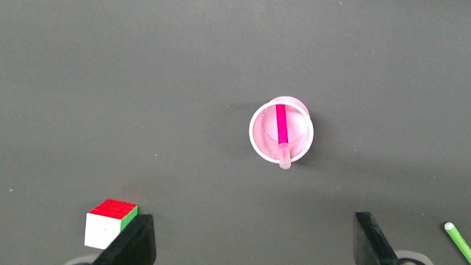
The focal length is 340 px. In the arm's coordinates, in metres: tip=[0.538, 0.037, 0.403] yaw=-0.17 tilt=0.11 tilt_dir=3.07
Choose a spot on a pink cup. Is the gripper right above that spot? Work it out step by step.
Pink cup: at (263, 129)
Going straight down, the gripper lands at: (296, 121)
Error right in the picture ≈ -0.053 m
Error up in the picture ≈ -0.011 m
Picture right, in the arm's axes = (cos(yaw), sin(yaw)) = (cos(-0.17), sin(-0.17)) = (0.986, -0.169)
Picture up, in the arm's axes = (-sin(yaw), cos(yaw)) = (0.169, 0.986)
Move = error right · picture right + error up · picture up = -0.053 · (0.986, -0.169) + (-0.011) · (0.169, 0.986) = (-0.054, -0.002) m
Goal = tip + move = (0.538, 0.037) + (-0.054, -0.002) = (0.484, 0.035) m
Length of the move = √((-0.054)² + (-0.002)²) = 0.054 m
Lined up (within 0.02 m)? 0.054 ≥ 0.02, so no
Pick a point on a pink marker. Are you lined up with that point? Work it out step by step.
Pink marker: at (278, 118)
Going straight down, the gripper lands at: (296, 121)
Error right in the picture ≈ -0.024 m
Error up in the picture ≈ 0.010 m
Picture right, in the arm's axes = (cos(yaw), sin(yaw)) = (cos(-0.17), sin(-0.17)) = (0.986, -0.169)
Picture up, in the arm's axes = (-sin(yaw), cos(yaw)) = (0.169, 0.986)
Move = error right · picture right + error up · picture up = -0.024 · (0.986, -0.169) + 0.010 · (0.169, 0.986) = (-0.022, 0.014) m
Goal = tip + move = (0.538, 0.037) + (-0.022, 0.014) = (0.516, 0.051) m
Length of the move = √((-0.022)² + 0.014²) = 0.026 m
Lined up (within 0.02 m)? 0.026 ≥ 0.02, so no
